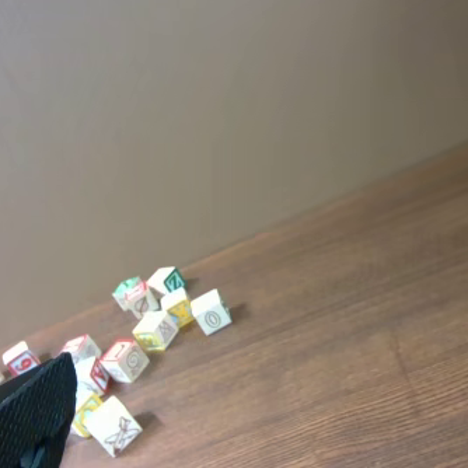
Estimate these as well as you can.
(1) As a diptych made by cutting this image in two, which panel omits the pale cube located at (124, 360), right or left?
Solution: Right
(2) If you pull the pale cube located at (124, 360) toward the centre of the photo, on which side of it are you, left or right?
Solution: Right
